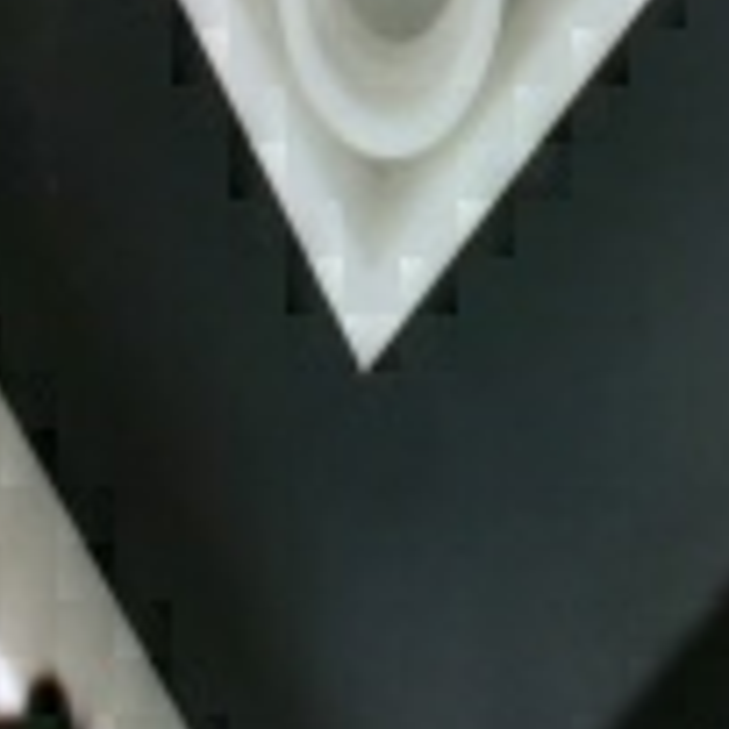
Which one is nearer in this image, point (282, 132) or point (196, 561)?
point (282, 132)

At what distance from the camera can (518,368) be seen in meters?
0.201

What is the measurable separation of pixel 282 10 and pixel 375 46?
0.023m

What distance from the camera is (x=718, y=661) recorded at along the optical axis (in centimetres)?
21.2

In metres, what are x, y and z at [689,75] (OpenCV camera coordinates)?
(0.056, -0.028, 0.188)

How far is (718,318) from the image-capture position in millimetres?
197

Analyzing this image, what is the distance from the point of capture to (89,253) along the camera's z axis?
200mm

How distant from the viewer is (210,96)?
193 millimetres

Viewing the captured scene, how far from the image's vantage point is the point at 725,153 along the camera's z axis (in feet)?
0.626

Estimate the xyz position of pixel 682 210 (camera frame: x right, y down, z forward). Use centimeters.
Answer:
(5.6, -1.5, 19.3)

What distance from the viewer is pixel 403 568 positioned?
8.29 inches

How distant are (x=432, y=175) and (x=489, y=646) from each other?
0.065 metres

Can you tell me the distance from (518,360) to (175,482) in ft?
0.206

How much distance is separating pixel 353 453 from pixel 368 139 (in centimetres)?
5.0

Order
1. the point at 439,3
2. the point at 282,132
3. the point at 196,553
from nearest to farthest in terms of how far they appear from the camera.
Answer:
1. the point at 282,132
2. the point at 439,3
3. the point at 196,553

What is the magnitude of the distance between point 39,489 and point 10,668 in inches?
0.83

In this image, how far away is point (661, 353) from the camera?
0.654ft

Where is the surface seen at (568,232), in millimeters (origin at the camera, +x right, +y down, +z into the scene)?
(36, -13, 195)

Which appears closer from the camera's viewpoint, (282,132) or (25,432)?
(282,132)

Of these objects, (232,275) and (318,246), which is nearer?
(318,246)

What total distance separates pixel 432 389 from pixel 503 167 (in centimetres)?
4.3

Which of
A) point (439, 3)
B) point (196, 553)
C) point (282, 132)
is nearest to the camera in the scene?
point (282, 132)

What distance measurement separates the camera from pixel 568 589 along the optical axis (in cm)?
21.0
